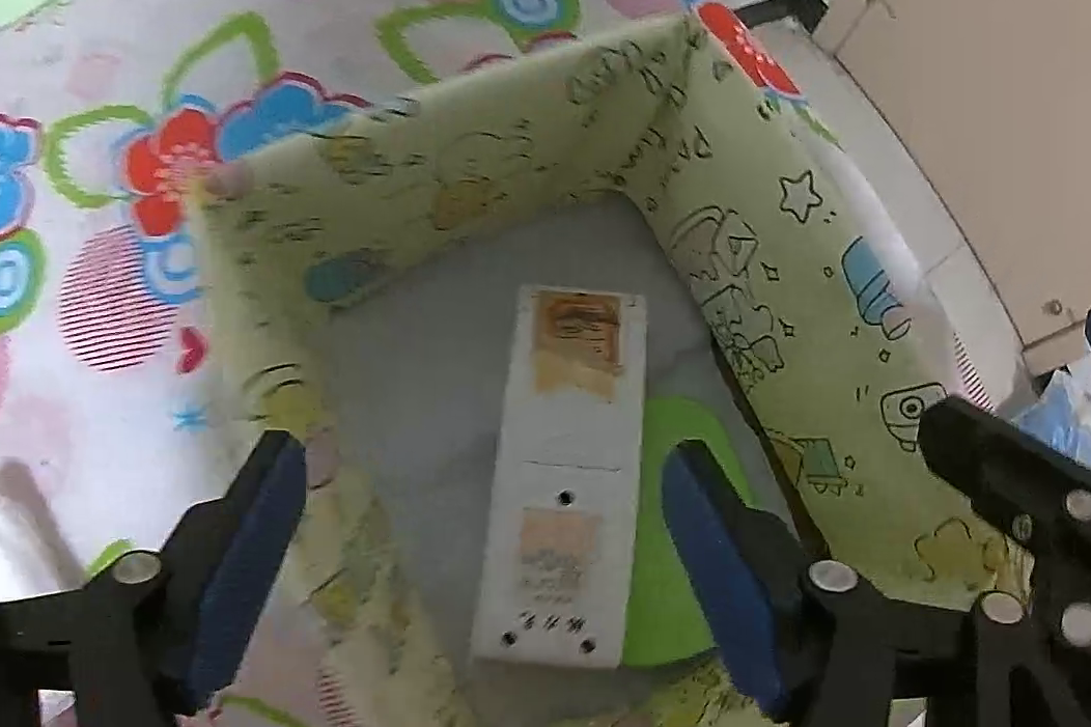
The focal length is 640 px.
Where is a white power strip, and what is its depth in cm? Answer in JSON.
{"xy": [555, 584], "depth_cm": 16.7}
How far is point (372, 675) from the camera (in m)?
0.109
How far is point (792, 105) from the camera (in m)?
0.276
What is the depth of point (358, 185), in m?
0.164
